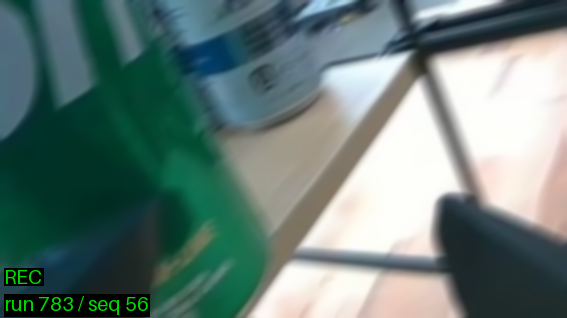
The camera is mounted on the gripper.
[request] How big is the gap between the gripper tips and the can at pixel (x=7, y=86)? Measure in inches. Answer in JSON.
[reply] {"value_in": 2.5}
